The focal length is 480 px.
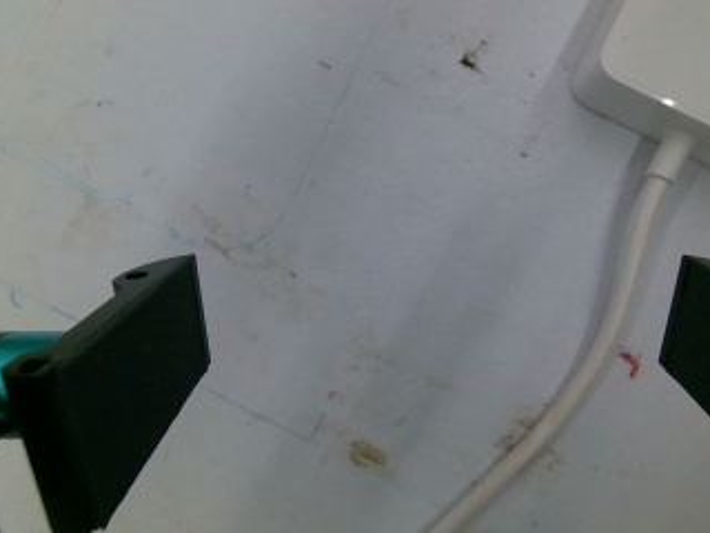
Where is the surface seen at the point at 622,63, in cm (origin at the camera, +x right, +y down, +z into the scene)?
(9.0, -6.8, 15.4)

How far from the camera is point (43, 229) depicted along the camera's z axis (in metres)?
0.214

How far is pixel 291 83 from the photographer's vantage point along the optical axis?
7.81 inches

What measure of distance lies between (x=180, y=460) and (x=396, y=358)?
10.1 cm

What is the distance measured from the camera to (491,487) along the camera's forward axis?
187 mm

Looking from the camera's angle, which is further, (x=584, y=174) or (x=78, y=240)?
(x=78, y=240)

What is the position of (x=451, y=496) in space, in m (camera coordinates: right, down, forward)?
(0.039, 0.093, 0.192)

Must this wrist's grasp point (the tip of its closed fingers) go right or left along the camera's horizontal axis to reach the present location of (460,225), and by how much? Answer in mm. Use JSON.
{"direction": "right", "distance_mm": 24}

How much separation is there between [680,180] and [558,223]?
0.050m

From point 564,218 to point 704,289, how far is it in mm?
103

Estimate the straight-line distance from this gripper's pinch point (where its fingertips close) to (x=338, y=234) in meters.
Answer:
0.091

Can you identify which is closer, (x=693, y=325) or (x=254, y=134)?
(x=693, y=325)

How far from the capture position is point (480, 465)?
0.626 feet

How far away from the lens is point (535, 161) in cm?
18.6

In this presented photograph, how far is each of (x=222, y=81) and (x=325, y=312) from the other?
0.343 feet

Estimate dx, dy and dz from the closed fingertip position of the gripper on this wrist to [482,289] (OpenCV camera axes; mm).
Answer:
(33, 3, 78)

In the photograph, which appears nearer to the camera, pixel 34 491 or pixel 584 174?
pixel 584 174

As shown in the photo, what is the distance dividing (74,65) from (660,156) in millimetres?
238

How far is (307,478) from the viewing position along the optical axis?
0.656ft

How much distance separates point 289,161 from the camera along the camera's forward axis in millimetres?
199

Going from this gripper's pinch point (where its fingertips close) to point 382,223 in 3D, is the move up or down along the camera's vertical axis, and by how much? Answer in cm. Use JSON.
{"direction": "up", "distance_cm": 2.4}

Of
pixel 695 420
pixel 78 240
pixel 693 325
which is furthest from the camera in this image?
pixel 78 240

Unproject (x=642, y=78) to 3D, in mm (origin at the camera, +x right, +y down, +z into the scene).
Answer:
(96, -63, 153)

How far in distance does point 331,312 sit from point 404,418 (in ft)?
0.172

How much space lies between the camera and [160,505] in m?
0.208

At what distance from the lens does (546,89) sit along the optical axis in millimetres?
185

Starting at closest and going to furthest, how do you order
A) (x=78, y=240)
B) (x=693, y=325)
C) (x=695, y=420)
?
(x=693, y=325) < (x=695, y=420) < (x=78, y=240)
